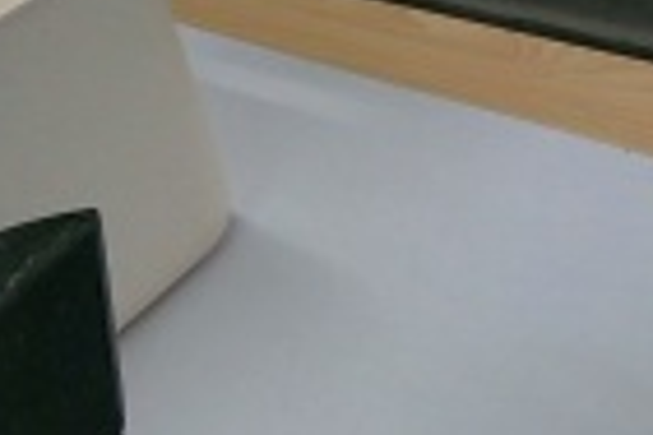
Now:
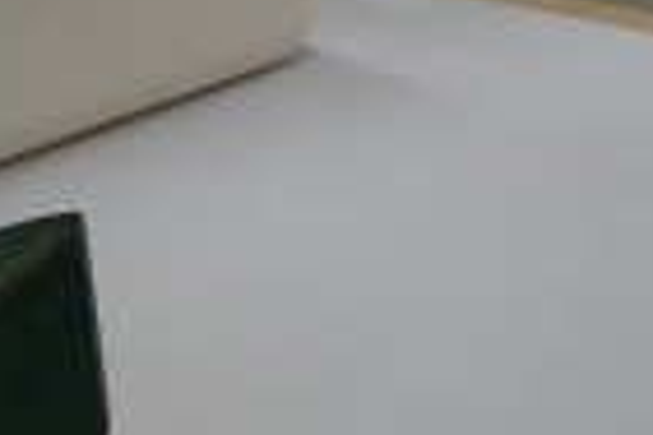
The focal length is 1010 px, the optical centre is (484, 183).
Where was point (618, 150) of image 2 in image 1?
[569, 387]
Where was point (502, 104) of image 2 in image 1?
[444, 306]
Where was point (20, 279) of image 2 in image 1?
on the gripper
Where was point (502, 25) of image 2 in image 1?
[441, 140]
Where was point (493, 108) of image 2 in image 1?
[434, 315]
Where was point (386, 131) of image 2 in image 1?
[321, 379]
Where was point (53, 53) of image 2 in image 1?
out of view
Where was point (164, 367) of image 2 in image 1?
out of view
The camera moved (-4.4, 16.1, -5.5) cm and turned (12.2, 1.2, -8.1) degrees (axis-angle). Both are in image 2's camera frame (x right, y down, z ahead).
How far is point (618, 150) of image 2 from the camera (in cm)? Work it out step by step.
In image 1: (569, 387)
Lens distortion: small
Corrected for the turn = (569, 387) rotated by (-12.2, -1.2, 8.1) degrees = (505, 633)
Shift in y = 633 - 150 = 483 px
Pixels from centre = 633 - 183 = 450 px
Depth = (focal length * move down - pixels from centre * move ahead) / shift = (1010 * 16.1 - 450 * (-5.5)) / 483 = (16261 - (-2475)) / 483 = 18736 / 483 = 38.8 cm
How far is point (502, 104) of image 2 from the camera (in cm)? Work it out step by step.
In image 1: (444, 306)
Lens distortion: small
Corrected for the turn = (444, 306) rotated by (-12.2, -1.2, 8.1) degrees = (387, 524)
Shift in y = 524 - 104 = 420 px
Pixels from centre = 524 - 183 = 341 px
Depth = (focal length * move down - pixels from centre * move ahead) / shift = (1010 * 16.1 - 341 * (-5.5)) / 420 = (16261 - (-1875.5)) / 420 = 18136.5 / 420 = 43.2 cm
